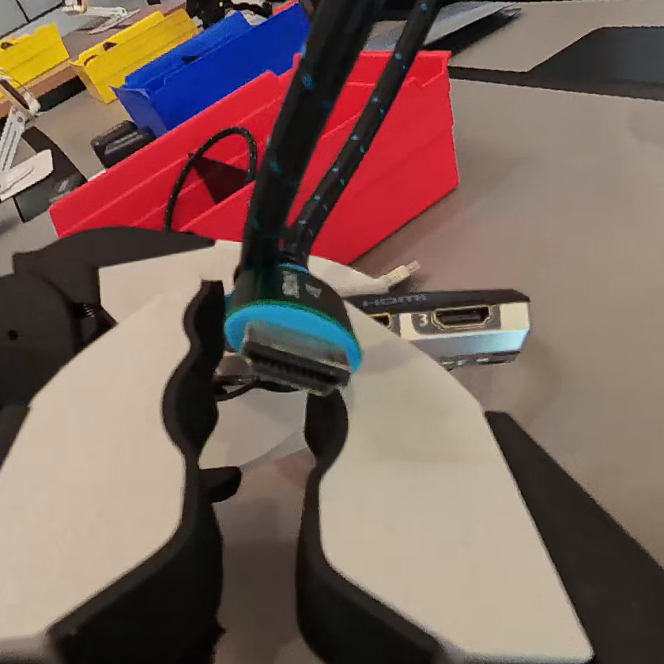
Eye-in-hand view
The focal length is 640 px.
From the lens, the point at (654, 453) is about 291 mm away.
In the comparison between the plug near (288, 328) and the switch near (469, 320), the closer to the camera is the plug.
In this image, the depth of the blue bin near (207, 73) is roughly 948 mm.
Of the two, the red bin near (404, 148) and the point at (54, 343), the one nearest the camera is the point at (54, 343).
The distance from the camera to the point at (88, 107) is 1550 mm.
